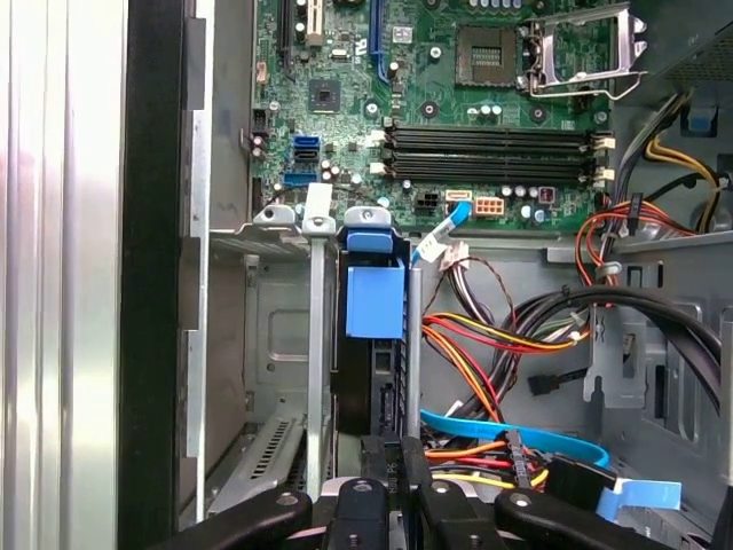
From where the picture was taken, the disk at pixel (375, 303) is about 16.8 cm away.
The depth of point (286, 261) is 32.0 cm.
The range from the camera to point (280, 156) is 30.6 cm.
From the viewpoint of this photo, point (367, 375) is 17.2 cm away.
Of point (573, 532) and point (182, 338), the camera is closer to point (573, 532).
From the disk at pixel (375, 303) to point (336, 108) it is 18.8 cm.
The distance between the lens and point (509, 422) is 32.7 cm.
